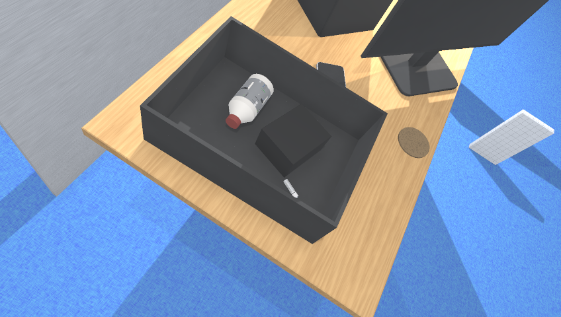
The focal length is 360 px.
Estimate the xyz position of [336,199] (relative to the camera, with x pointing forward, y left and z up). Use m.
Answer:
(0.713, -0.112, -0.081)

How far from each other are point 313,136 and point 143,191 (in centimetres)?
107.2

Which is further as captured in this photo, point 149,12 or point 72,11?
point 149,12

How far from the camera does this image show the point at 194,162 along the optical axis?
687 millimetres

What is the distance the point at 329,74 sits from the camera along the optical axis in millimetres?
930

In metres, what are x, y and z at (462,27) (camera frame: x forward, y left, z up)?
(0.911, -0.466, 0.336)

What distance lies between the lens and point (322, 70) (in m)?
0.931

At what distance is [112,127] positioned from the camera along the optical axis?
0.709 meters

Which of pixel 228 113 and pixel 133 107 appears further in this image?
pixel 228 113

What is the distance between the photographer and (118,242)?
4.740ft

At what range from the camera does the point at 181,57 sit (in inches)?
32.79

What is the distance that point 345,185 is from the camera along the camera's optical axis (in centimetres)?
70.4

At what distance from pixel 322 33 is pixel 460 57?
1.594 feet

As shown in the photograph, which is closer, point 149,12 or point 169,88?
point 169,88

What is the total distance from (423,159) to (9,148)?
5.277 ft

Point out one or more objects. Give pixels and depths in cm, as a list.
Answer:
- coaster (413,142): 91.2 cm
- monitor (441,33): 90.2 cm
- bottle (249,100): 75.0 cm

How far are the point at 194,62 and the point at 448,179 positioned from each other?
6.008 ft

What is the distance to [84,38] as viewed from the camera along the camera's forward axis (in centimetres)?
105.7
